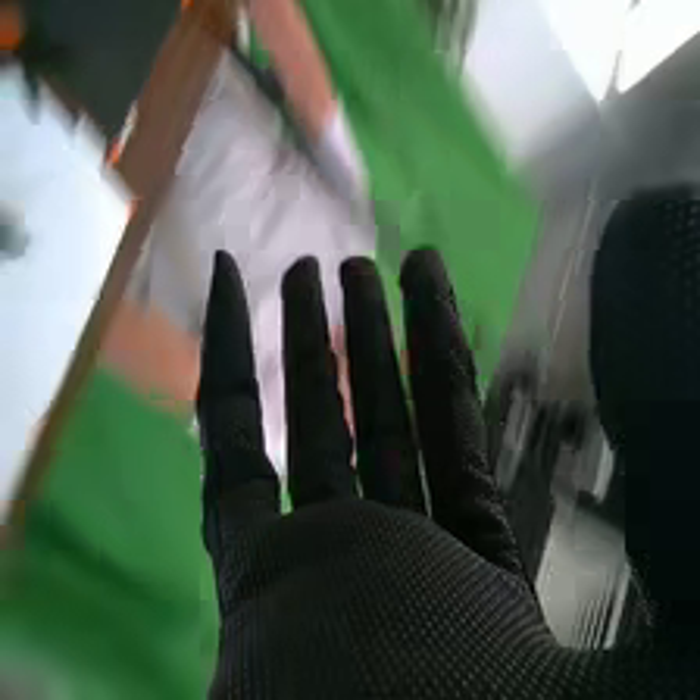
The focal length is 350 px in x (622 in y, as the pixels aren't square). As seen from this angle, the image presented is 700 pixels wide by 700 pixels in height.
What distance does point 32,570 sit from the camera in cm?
96.3

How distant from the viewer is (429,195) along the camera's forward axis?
4.826 ft

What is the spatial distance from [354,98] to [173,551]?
1.084m

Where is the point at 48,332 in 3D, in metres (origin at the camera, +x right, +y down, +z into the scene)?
(-0.288, -0.008, 0.330)

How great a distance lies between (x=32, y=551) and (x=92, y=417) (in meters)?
0.243

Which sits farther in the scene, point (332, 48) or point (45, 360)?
point (332, 48)

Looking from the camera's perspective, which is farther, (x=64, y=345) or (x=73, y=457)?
(x=73, y=457)

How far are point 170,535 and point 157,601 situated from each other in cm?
11.4

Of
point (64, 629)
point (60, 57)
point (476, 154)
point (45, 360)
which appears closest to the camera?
point (60, 57)

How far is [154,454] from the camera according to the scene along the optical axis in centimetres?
107.4

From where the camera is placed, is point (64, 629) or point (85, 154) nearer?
point (85, 154)

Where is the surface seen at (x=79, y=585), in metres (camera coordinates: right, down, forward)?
(-0.785, 0.385, 1.003)

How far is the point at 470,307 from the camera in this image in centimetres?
157.0

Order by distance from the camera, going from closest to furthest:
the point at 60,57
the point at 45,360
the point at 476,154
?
the point at 60,57
the point at 45,360
the point at 476,154

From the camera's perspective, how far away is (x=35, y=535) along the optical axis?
968mm

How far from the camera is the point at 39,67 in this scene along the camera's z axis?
0.790 feet

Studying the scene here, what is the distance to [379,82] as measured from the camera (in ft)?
4.470

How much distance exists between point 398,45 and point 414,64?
0.075 m

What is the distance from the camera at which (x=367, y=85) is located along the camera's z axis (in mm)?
1351

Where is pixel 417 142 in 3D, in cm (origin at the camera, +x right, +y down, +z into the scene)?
(25.9, -46.8, 142.9)

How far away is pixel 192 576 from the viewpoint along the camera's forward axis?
1.103 m

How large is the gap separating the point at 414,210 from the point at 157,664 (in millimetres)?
1270

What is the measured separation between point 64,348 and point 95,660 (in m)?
0.938
